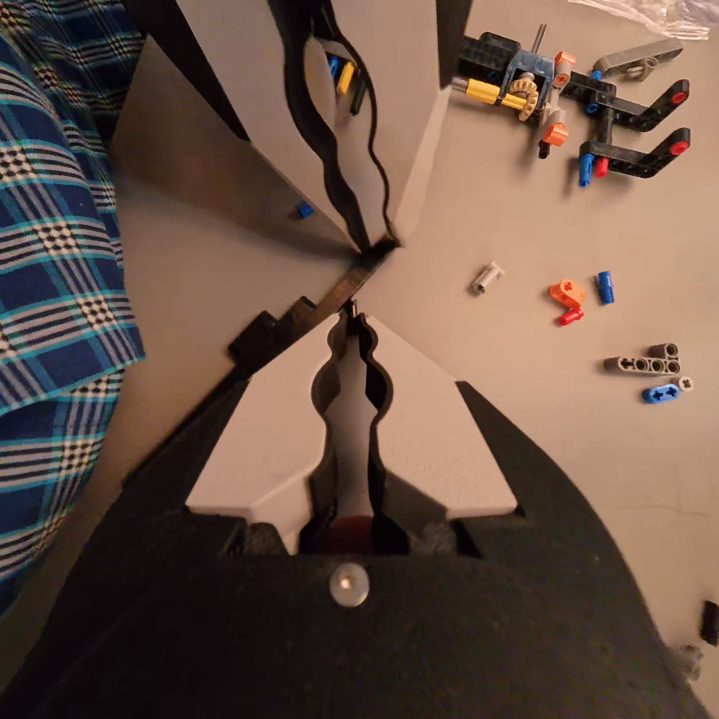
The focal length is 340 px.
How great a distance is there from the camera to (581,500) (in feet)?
0.219

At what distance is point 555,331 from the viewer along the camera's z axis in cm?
16.6

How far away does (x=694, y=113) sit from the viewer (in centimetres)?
19.4

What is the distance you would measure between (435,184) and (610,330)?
113 mm

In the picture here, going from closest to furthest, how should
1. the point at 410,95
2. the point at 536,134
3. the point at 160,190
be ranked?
the point at 410,95
the point at 160,190
the point at 536,134

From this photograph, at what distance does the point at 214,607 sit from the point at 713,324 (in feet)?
0.798

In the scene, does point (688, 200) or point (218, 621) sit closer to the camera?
point (218, 621)

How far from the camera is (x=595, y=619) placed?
5.1 cm

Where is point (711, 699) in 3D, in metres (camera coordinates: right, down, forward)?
(0.147, 0.142, 0.150)

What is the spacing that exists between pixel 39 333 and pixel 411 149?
0.118m

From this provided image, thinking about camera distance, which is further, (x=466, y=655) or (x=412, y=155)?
(x=412, y=155)

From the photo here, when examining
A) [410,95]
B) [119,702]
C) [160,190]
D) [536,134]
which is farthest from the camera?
[536,134]

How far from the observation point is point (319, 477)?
0.233 feet

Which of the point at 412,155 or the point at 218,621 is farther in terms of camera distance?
the point at 412,155

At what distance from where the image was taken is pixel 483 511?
6.5 cm

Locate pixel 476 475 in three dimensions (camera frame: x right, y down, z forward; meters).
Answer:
(0.024, 0.024, 0.071)

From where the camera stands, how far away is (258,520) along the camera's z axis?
63 millimetres

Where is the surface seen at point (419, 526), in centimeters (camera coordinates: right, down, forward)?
(1.2, 3.4, 7.1)

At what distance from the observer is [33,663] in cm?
4.5

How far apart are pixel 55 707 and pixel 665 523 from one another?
0.212m

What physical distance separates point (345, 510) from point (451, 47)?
15.7 centimetres

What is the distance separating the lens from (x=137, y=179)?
152mm

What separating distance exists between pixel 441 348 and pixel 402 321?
2.2 centimetres
